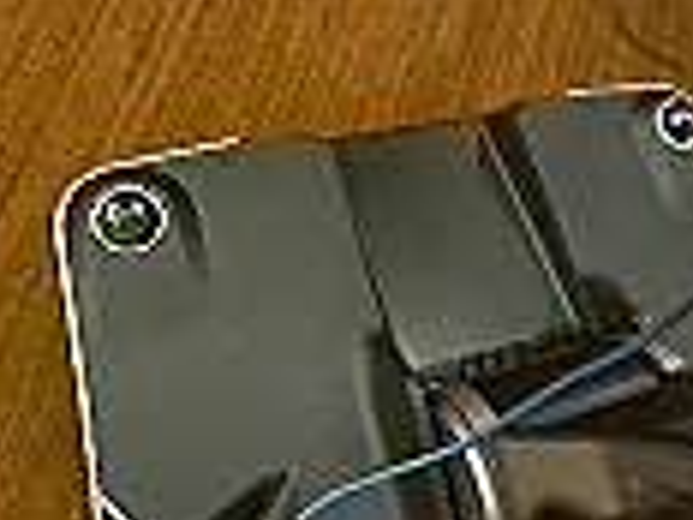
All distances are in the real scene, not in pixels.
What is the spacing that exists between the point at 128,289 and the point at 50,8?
0.533m

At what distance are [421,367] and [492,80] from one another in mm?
538

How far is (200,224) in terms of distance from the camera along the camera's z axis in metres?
0.445

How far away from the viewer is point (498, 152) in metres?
0.551

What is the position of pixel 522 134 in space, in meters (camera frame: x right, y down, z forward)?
(0.173, -0.123, 0.522)

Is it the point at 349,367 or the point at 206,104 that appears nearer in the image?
the point at 349,367

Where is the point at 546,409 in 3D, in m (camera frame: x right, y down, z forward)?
(0.127, 0.095, 0.336)

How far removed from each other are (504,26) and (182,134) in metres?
0.527

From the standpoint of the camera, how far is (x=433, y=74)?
0.801 meters

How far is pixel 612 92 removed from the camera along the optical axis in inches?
21.81

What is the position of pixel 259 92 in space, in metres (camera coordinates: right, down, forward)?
(-0.117, -0.229, 0.749)

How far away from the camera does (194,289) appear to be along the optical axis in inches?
16.91

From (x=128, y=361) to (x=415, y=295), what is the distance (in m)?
0.237

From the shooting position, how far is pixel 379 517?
39.2 cm

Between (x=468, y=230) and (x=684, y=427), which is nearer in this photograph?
(x=684, y=427)

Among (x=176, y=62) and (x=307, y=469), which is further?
(x=176, y=62)

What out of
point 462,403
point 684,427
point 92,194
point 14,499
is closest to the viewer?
point 684,427

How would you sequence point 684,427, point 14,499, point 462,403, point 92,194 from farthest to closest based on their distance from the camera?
point 14,499 > point 92,194 > point 462,403 > point 684,427

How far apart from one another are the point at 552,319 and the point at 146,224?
0.359 m

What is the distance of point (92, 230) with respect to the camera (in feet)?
1.391

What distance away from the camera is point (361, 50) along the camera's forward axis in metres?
0.773

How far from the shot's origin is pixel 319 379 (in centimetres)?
41.9

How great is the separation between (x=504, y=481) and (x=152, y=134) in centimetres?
62.4
